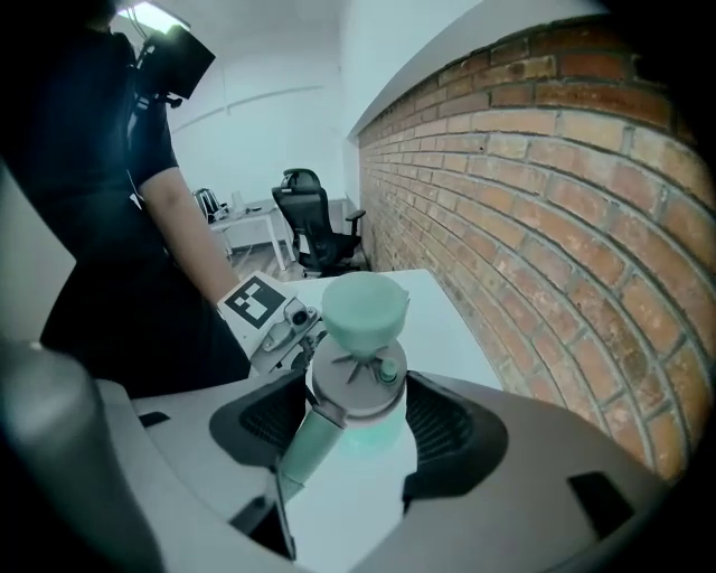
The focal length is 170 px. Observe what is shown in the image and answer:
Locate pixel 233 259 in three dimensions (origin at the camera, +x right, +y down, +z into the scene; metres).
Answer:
(-2.002, -0.552, 2.436)

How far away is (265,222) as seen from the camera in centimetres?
233.5

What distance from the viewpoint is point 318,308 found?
1.711 ft

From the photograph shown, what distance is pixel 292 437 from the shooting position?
3.34 inches

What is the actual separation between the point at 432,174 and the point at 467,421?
704 millimetres

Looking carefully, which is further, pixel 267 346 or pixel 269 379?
pixel 267 346

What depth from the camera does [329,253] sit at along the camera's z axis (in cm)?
133.9

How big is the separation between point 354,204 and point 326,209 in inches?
51.85

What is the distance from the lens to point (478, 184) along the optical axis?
0.325 metres

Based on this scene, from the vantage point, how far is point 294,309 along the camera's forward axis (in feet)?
0.631

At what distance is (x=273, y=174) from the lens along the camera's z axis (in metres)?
1.838

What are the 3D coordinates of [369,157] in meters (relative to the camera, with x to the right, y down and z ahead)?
(0.144, -1.243, 1.313)

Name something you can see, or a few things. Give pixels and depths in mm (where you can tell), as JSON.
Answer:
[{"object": "trigger", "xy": [304, 449]}, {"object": "bottle", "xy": [364, 308], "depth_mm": 67}]

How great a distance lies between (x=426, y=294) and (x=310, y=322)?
45.4 cm

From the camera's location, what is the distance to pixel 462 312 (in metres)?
0.461

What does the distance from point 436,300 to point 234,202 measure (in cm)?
228.2

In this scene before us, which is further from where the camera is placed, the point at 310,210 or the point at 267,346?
the point at 310,210

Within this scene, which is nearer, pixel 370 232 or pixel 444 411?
pixel 444 411
